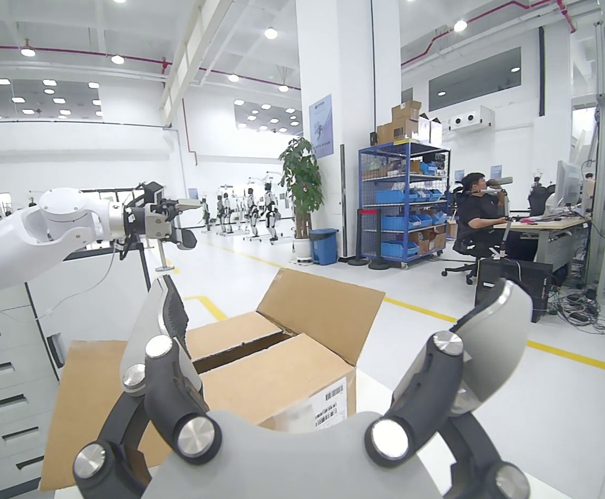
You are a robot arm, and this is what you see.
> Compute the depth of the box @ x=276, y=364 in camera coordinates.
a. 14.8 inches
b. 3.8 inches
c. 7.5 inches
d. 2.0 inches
a
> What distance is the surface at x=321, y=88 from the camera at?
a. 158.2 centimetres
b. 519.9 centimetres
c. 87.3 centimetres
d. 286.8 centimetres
d
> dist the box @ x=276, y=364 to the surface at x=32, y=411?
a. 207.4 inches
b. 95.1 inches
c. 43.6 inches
c
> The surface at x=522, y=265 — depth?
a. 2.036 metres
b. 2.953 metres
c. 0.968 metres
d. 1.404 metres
a
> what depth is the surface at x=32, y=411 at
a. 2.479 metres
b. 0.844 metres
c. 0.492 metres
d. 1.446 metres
b
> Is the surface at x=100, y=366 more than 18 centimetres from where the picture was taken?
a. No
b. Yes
b
